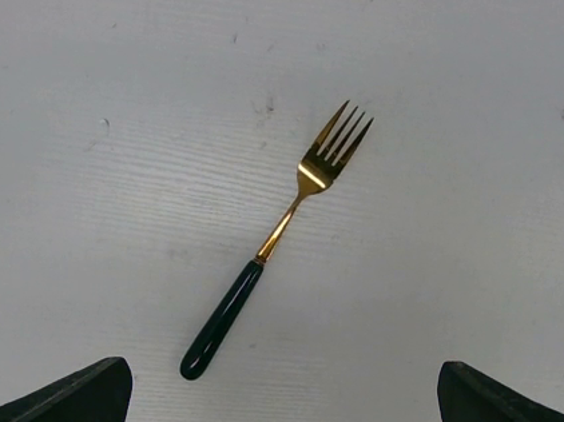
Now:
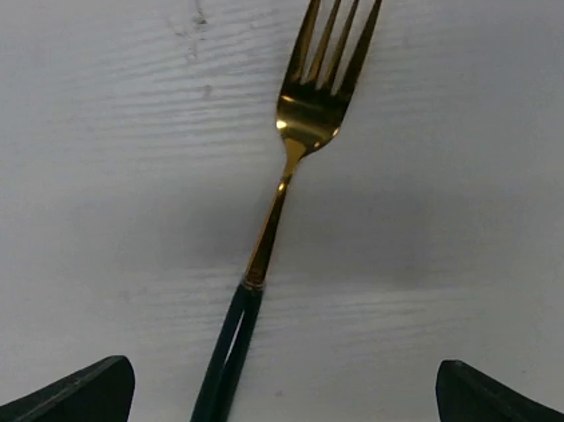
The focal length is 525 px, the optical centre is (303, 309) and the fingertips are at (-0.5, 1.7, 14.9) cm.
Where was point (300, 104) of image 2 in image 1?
[312, 166]
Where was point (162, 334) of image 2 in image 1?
[185, 283]
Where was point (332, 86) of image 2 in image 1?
[333, 160]
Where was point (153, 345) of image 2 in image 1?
[176, 290]
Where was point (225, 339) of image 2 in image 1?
[230, 293]
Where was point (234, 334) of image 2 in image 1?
[238, 290]
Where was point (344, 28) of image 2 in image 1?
[347, 134]
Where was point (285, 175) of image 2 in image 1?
[294, 203]
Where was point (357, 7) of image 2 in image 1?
[356, 125]
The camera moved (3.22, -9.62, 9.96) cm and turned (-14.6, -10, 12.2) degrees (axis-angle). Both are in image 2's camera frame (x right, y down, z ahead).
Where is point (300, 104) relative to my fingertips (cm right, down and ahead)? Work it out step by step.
Same point in image 1: (312, 166)
Lens distortion: small
With the camera's turn undone = (312, 166) rotated by (14.6, 10, -12.2) degrees = (361, -4)
Disparity in y = -4 - 104 = -108 px
Pixels from centre = -4 - 309 = -313 px
Depth = (focal length * move down - pixels from centre * move ahead) / disparity = (525 * (-9.62) - (-313) * 9.96) / (-108) = (-5050.5 - (-3117.48)) / (-108) = -1933.02 / (-108) = 17.9 cm
Right of the camera = (x - centre x) * depth / focal length = (300 - 303) * 17.9 / 525 = -0.1 cm
Down from the camera = (y - centre y) * depth / focal length = (104 - 309) * 17.9 / 525 = -7.0 cm
From the fingertips = (right, down, depth) - fingertips = (-0.1, -7.0, 17.9) - (-0.5, 1.7, 14.9) = (0.4, -8.7, 3.0) cm
Is that point where the fingertips would close? no
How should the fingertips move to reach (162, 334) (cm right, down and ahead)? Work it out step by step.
Same point in image 1: (185, 283)
Lens distortion: small
With the camera's turn undone = (185, 283) rotated by (14.6, 10, -12.2) degrees = (258, 164)
Disparity in y = 164 - 334 = -170 px
Pixels from centre = 164 - 309 = -145 px
Depth = (focal length * move down - pixels from centre * move ahead) / disparity = (525 * (-9.62) - (-145) * 9.96) / (-170) = (-5050.5 - (-1444.2)) / (-170) = -3606.3 / (-170) = 21.2 cm
Right of the camera = (x - centre x) * depth / focal length = (162 - 303) * 21.2 / 525 = -5.7 cm
Down from the camera = (y - centre y) * depth / focal length = (334 - 309) * 21.2 / 525 = 1.0 cm
From the fingertips = (right, down, depth) - fingertips = (-5.7, 1.0, 21.2) - (-0.5, 1.7, 14.9) = (-5.2, -0.7, 6.3) cm
Is that point where the fingertips would close? no
